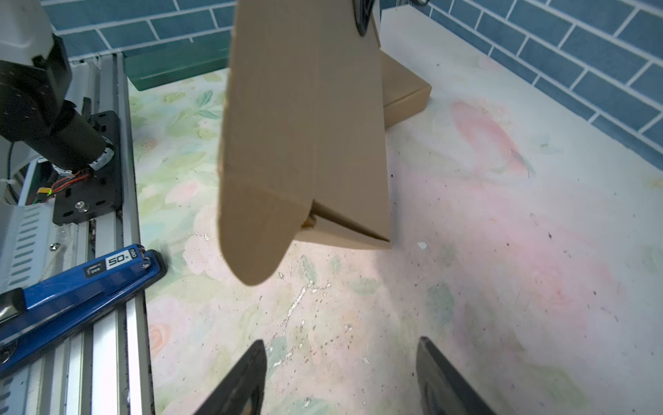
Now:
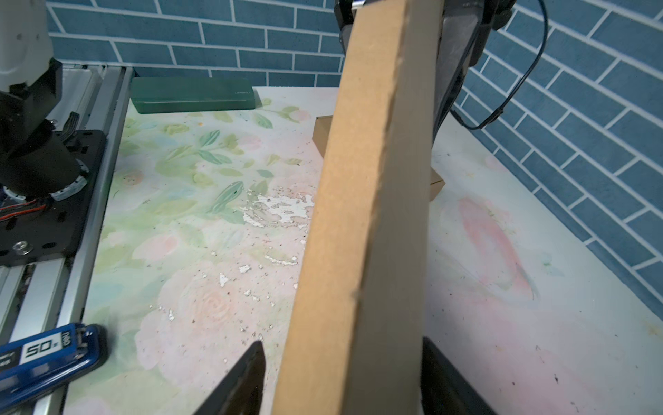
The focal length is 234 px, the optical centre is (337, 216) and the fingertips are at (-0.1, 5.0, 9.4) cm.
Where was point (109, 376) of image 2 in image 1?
[171, 281]
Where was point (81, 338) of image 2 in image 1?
[143, 254]
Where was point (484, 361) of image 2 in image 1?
[479, 231]
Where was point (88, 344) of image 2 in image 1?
[150, 260]
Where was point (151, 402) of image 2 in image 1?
[206, 293]
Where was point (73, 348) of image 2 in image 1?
[139, 258]
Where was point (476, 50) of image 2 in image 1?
out of view
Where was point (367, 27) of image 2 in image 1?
out of view
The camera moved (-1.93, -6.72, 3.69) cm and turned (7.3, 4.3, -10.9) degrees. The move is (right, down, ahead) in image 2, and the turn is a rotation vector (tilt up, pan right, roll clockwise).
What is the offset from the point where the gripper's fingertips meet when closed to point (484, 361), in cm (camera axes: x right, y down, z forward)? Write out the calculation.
Match in image 1: (479, 231)
Lens distortion: small, but non-square pixels can throw off triangulation
Estimated depth: about 26.9 cm
Right of the camera: about 16.9 cm
Down from the camera: about 15.5 cm
From the fingertips = (right, down, depth) - fingertips = (16.9, 15.5, 26.9) - (-0.1, 5.0, 9.4) = (17.0, 10.5, 17.5) cm
If I closed now, would that point be between the fingertips? no
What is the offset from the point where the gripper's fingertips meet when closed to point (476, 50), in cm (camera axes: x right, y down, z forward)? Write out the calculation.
Match in image 1: out of view, so can't triangulate
Estimated depth: about 16.9 cm
Right of the camera: about 10.0 cm
Down from the camera: about -11.3 cm
From the fingertips = (right, down, depth) - fingertips = (10.0, -11.3, 16.9) - (-0.1, 5.0, 9.4) = (10.1, -16.3, 7.5) cm
If I closed now, would that point be between the fingertips? no
